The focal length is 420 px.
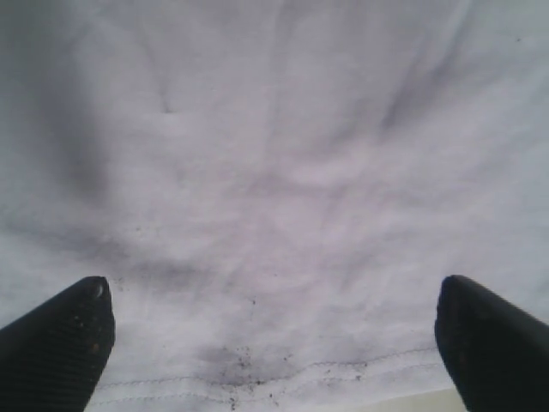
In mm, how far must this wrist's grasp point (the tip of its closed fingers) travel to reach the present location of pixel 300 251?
34

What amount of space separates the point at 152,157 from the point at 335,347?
0.324 ft

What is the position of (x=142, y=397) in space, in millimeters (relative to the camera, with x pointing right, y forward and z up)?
(-49, 159, -77)

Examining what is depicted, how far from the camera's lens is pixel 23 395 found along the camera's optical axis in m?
0.08

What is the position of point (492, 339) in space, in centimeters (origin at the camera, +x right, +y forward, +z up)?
(4.9, 9.5, -3.3)

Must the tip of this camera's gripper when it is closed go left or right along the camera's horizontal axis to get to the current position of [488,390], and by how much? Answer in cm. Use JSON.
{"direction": "right", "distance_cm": 4.7}

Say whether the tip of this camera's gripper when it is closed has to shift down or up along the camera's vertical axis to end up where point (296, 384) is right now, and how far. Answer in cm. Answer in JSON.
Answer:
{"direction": "down", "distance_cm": 4.2}

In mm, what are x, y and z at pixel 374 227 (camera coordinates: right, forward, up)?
(36, 151, -14)

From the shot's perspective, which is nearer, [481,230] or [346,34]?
[346,34]

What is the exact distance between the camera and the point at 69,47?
0.404ft

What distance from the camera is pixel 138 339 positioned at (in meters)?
0.15

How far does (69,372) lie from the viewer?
9.8 cm

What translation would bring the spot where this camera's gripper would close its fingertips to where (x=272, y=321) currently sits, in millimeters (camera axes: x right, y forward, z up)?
(-2, 37, -15)

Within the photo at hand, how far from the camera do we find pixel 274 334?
0.521 ft

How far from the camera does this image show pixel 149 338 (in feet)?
0.50

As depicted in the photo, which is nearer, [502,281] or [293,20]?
[293,20]

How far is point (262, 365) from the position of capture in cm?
16.2

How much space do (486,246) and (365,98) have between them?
0.07 meters

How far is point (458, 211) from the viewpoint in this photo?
0.503ft

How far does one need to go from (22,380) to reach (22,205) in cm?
7.0

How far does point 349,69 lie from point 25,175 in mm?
106

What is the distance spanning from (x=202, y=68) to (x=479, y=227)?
0.370ft

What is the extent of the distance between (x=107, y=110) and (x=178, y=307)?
7.2 centimetres

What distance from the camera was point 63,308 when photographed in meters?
0.10

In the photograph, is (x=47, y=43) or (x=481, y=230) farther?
(x=481, y=230)
